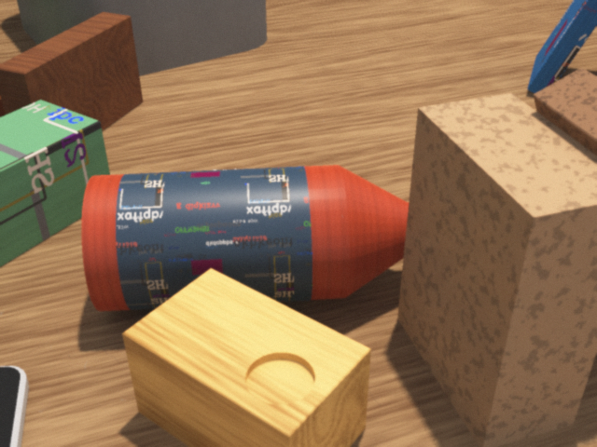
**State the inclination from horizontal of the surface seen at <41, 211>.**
90 degrees

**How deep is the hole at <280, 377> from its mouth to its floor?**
0.4 centimeters

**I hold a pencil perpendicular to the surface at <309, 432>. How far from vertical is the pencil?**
90 degrees

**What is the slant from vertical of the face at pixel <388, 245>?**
12 degrees

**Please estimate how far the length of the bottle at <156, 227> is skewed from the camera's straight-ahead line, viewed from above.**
86 degrees

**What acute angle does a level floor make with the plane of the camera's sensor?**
55 degrees

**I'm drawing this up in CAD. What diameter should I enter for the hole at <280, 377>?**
2.5 centimeters

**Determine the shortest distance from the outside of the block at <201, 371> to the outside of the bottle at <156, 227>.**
0.7 centimeters

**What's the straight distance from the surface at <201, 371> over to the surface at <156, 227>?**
8.2 centimeters

